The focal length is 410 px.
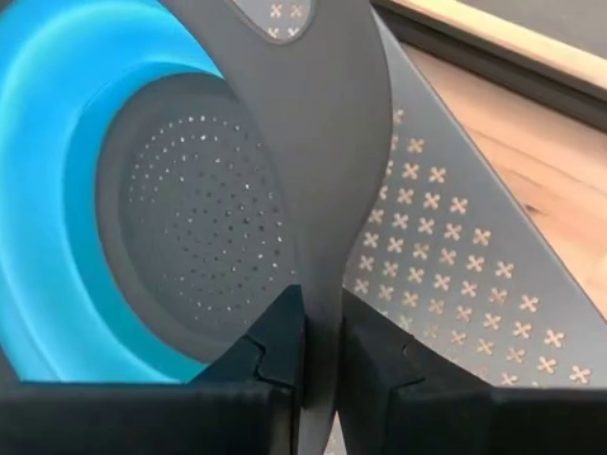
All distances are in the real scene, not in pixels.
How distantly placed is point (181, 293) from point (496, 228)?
14.2cm

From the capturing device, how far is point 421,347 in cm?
7.1

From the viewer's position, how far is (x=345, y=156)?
8.2cm

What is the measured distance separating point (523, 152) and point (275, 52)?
0.919 feet

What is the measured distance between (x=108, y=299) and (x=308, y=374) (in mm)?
154

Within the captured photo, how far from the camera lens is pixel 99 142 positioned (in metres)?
0.19

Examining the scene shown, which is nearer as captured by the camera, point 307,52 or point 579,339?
point 307,52

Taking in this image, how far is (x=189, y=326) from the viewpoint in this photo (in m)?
0.19

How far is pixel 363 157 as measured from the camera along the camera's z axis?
8.2 centimetres

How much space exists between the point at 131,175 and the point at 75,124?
3.3 cm

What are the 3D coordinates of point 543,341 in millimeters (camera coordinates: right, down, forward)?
(95, 46, 167)

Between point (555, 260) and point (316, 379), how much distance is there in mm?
125

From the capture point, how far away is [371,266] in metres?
0.19

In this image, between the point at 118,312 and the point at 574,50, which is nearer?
the point at 118,312

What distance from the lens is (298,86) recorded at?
0.08 meters

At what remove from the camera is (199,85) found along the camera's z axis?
16.5 centimetres

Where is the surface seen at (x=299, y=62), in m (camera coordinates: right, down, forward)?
(-0.001, -0.031, 0.078)

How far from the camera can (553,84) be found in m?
0.29

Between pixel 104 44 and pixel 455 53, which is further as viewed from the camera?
pixel 455 53

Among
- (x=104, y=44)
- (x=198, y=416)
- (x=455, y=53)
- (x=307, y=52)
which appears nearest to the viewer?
(x=198, y=416)

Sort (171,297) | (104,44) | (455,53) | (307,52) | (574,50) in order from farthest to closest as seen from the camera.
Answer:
(455,53), (574,50), (171,297), (104,44), (307,52)

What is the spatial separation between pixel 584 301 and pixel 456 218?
0.06m

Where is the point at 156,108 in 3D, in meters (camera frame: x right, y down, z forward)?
(-0.064, -0.052, 0.175)
